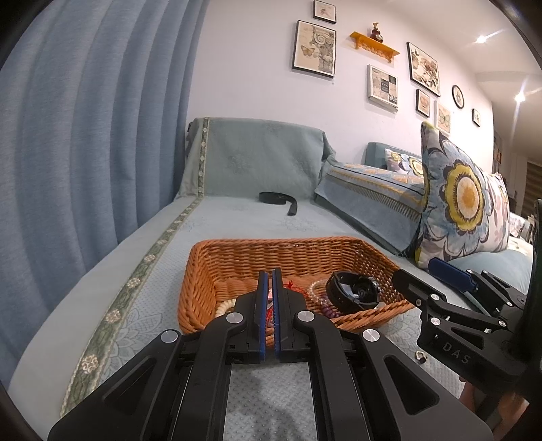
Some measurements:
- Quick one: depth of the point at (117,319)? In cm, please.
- 19.7 cm.
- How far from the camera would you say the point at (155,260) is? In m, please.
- 0.353 m.
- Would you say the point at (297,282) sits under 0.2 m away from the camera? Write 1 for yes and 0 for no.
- 0
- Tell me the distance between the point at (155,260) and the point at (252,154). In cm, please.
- 85.5 cm.
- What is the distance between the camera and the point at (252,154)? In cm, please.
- 107.4 cm.
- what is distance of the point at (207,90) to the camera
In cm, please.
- 106.9 cm.
